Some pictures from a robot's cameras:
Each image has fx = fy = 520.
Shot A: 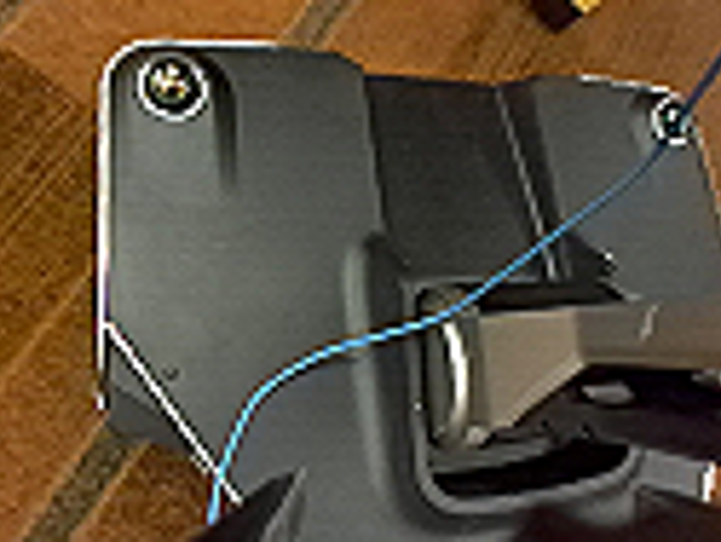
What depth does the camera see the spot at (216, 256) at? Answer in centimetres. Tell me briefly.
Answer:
I'd estimate 41.2 cm.
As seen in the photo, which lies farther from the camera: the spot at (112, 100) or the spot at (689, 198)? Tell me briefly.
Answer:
The spot at (689, 198) is further away.
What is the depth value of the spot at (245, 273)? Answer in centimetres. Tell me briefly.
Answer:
About 41.3 cm.
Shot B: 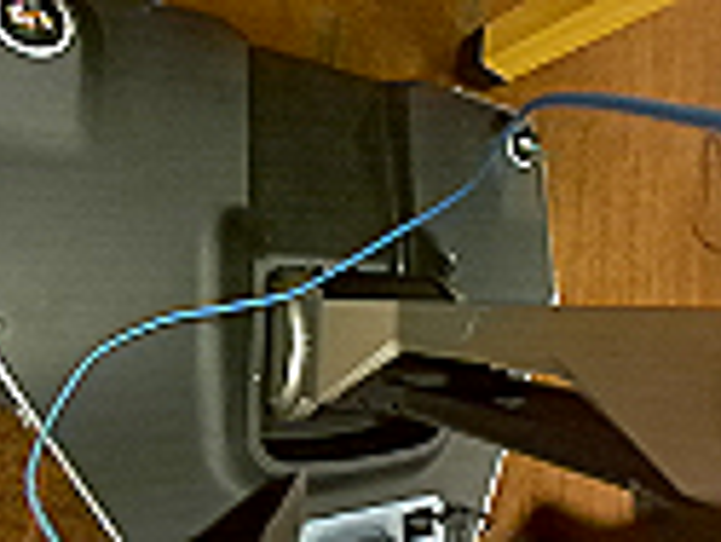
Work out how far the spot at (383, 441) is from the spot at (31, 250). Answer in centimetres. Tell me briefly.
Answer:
roughly 33.7 cm
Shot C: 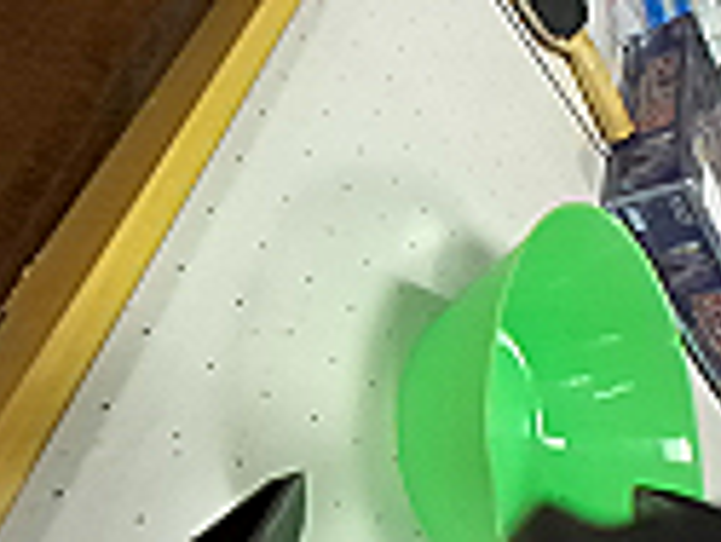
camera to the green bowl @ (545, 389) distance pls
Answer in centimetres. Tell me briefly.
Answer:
Maybe 31.1 cm.
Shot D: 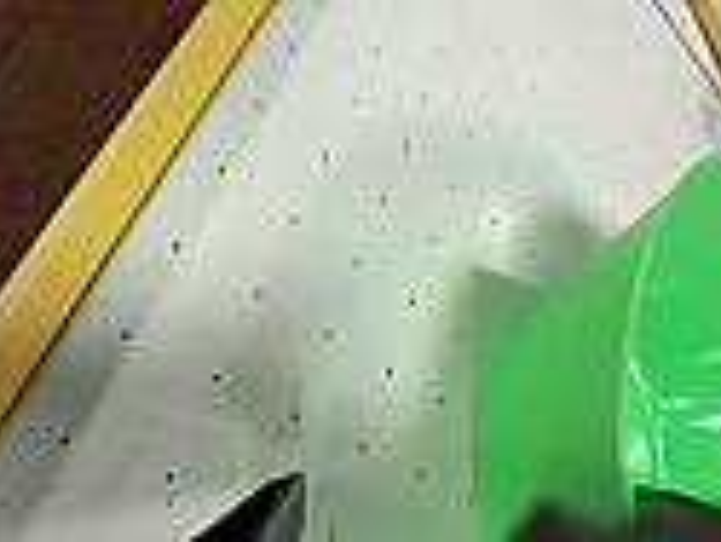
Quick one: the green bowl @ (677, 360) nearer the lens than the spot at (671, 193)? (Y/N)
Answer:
N.
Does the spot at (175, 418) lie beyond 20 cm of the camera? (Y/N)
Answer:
N.
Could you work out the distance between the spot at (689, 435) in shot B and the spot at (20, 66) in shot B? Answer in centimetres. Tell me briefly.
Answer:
The distance is about 47.9 cm.
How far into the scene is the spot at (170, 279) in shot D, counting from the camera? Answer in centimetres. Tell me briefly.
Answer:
Its depth is about 13.5 cm.
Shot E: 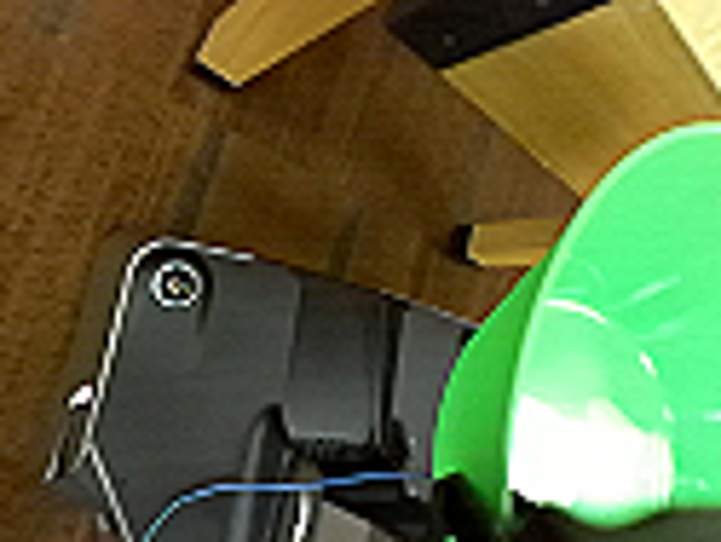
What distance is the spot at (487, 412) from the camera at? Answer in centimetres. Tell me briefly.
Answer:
Approximately 13.8 cm.
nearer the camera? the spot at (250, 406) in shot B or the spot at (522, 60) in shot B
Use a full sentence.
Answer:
It looks like the spot at (250, 406) in shot B is nearer.
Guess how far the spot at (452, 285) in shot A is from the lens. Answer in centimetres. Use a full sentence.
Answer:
The camera is 40.4 cm from the spot at (452, 285) in shot A.
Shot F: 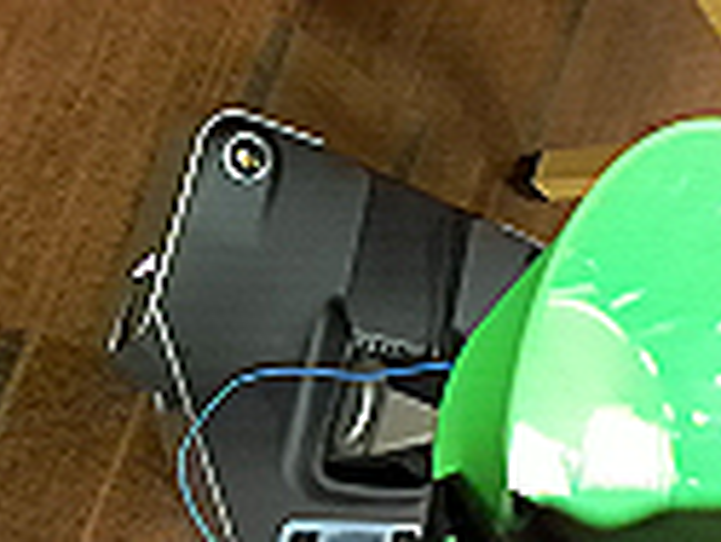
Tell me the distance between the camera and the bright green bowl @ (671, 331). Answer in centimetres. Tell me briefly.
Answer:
Its depth is about 18.2 cm.
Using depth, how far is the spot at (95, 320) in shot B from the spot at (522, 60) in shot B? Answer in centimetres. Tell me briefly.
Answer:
They're about 80.5 cm apart.
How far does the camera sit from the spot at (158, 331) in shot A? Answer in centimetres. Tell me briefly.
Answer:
Estimated at 38.7 cm.
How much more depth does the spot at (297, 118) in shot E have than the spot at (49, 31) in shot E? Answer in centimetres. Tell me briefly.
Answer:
Something like 21.2 cm.
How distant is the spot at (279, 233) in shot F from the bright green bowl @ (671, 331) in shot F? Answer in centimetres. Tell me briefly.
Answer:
Roughly 49.4 cm.
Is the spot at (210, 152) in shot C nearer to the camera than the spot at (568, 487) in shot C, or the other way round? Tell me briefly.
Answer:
The spot at (210, 152) in shot C sits closer.
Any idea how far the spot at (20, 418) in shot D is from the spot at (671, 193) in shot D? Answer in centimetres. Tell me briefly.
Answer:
Around 16.7 cm.
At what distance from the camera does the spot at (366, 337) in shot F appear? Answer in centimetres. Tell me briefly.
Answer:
Its depth is about 74.3 cm.
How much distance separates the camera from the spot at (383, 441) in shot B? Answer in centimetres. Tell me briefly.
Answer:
Roughly 50.4 cm.
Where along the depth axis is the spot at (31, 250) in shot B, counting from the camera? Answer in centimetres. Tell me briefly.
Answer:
Looks like 38.9 cm.
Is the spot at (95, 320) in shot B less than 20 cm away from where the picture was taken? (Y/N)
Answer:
N.
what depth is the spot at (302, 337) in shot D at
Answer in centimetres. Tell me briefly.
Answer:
Somewhere near 15.3 cm.
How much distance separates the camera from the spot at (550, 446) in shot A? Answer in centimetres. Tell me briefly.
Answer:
Estimated at 46.0 cm.
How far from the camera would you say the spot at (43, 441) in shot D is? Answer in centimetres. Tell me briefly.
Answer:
11.5 cm, roughly.
